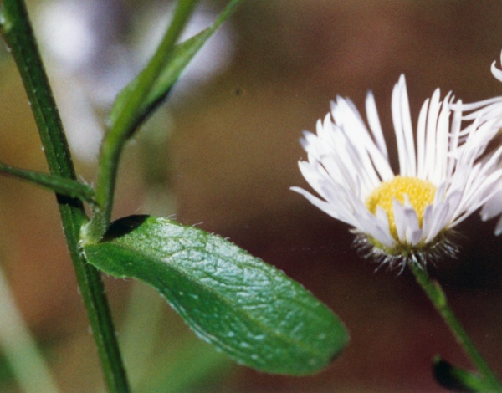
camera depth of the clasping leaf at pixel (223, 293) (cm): 8.9
